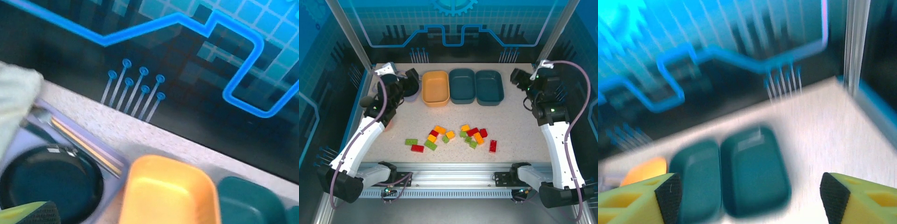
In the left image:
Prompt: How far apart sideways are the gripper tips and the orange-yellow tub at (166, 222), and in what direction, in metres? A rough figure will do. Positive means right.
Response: -0.03

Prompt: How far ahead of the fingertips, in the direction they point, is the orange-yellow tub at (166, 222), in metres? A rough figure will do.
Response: 0.26

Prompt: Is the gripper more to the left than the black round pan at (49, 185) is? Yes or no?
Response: No.

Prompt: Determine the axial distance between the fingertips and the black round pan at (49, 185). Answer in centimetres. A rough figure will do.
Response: 24

